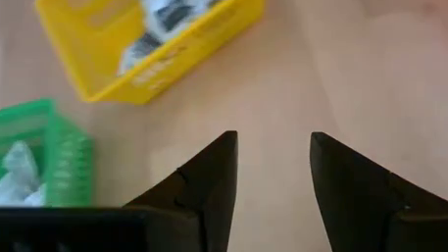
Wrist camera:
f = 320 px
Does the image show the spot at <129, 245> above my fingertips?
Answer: No
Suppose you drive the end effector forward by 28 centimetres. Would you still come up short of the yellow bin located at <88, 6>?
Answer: No
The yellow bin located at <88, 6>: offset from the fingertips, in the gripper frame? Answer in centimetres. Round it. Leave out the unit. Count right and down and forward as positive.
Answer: [-14, -3, 17]
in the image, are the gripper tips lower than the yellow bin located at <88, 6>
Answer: Yes
